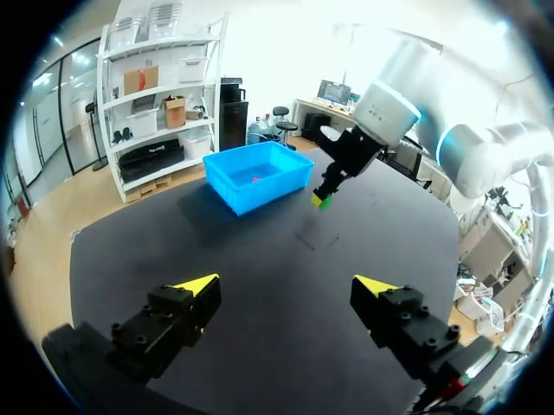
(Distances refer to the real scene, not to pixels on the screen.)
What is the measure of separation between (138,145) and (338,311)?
2152mm

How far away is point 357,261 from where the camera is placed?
316 mm

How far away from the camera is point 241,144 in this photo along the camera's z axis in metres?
2.129

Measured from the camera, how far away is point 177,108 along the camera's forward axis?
3.804 feet

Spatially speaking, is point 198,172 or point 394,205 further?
point 198,172

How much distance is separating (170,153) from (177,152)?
3.07 inches

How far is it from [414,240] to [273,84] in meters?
2.624

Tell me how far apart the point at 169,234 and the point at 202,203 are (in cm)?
10.9

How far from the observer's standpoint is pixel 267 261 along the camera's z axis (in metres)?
0.292

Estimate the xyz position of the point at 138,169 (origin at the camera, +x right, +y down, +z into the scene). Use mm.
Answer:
(-1372, -399, 1269)

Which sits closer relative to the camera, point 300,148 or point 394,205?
point 394,205

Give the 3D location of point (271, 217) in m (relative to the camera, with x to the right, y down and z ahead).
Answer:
(-0.028, 0.012, 0.376)

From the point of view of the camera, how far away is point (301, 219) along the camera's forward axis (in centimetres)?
38.6

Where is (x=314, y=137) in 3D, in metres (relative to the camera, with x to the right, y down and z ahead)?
(0.505, -1.278, 2.916)

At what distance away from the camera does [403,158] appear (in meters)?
1.805

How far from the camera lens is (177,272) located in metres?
0.244

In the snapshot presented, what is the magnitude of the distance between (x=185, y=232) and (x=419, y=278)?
488 mm

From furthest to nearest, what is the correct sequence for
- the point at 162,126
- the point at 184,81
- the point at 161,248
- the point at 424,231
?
1. the point at 162,126
2. the point at 184,81
3. the point at 424,231
4. the point at 161,248

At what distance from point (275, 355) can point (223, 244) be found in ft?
0.666

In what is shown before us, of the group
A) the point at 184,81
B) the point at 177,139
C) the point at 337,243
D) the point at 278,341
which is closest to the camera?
the point at 278,341

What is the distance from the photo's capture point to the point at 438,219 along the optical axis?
0.488m

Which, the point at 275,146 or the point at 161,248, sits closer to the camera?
the point at 161,248

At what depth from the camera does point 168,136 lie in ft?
5.184
